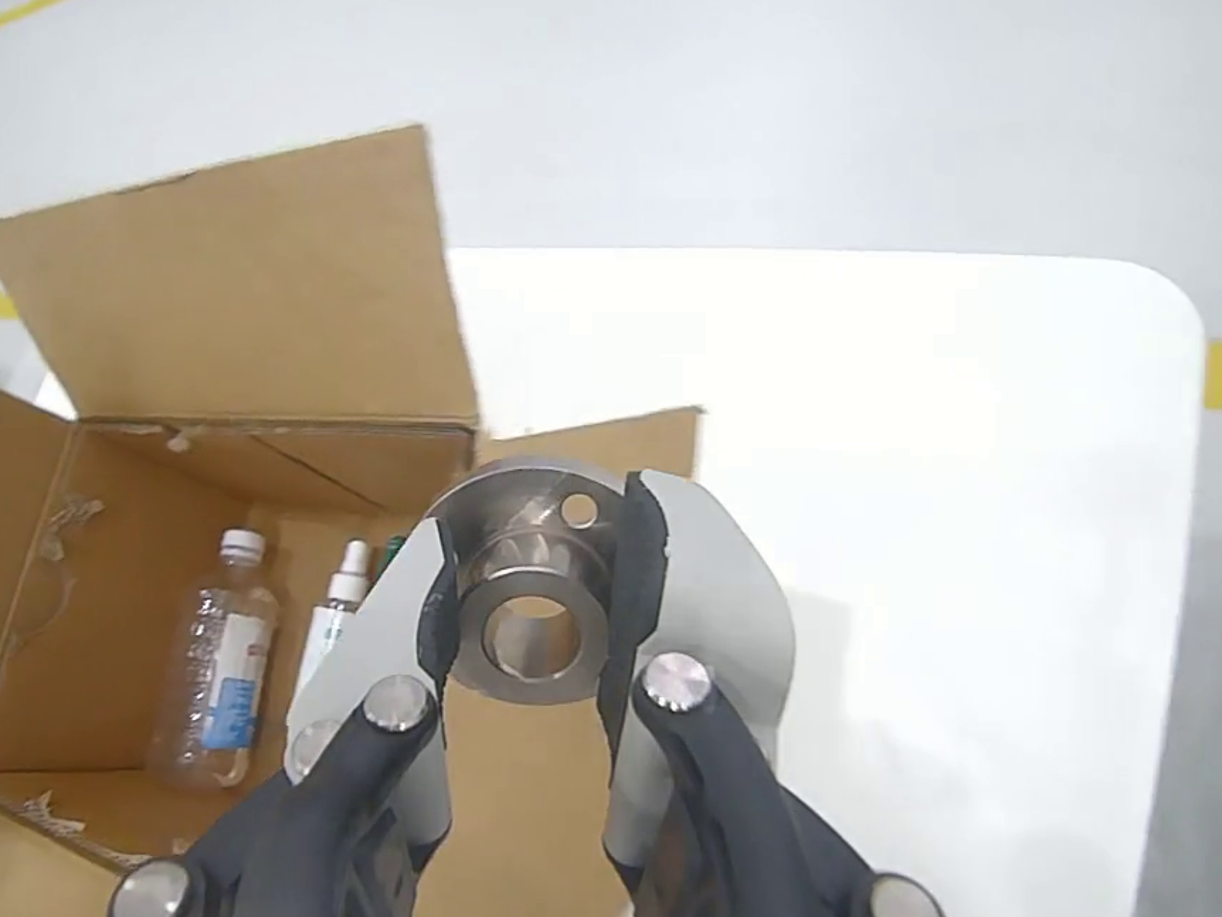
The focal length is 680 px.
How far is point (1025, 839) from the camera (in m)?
0.315
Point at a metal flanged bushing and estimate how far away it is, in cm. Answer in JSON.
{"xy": [535, 527], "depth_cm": 12.8}
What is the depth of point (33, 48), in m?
2.508
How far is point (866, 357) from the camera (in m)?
0.403
